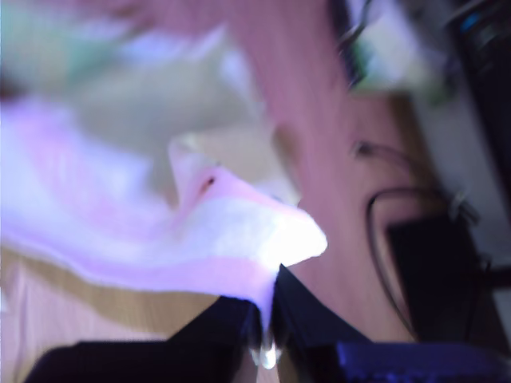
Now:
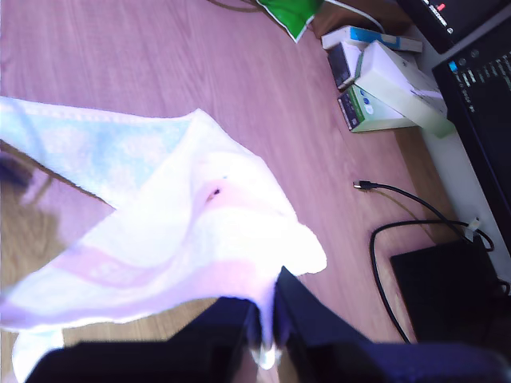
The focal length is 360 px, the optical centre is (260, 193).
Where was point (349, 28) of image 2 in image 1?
out of view
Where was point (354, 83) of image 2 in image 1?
[360, 35]
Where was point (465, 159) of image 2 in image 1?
[456, 130]
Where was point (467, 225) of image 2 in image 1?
[453, 196]
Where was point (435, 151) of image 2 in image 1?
[425, 120]
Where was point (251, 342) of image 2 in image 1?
on the gripper
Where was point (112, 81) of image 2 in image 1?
out of view
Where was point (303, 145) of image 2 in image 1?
[302, 99]
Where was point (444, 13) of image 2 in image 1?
out of view
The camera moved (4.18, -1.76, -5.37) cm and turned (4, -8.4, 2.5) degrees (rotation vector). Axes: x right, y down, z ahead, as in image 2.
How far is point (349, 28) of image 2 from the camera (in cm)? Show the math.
Match in image 1: out of view, so can't triangulate
Estimated depth ≈ 44.8 cm
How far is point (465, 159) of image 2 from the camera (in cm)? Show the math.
Match in image 1: (456, 130)
Lens distortion: small
Without the rotation = (456, 130) rotated by (-4, 8.4, -2.5) degrees = (525, 140)
Shift in x = 525 - 465 = 60 px
Pixels from centre = 525 - 260 = 265 px
Depth = (focal length * move right - pixels from centre * move ahead) / shift = (360 * 4.18 - 265 * (-5.37)) / 60 = (1504.8 - (-1423.05)) / 60 = 2927.85 / 60 = 48.8 cm
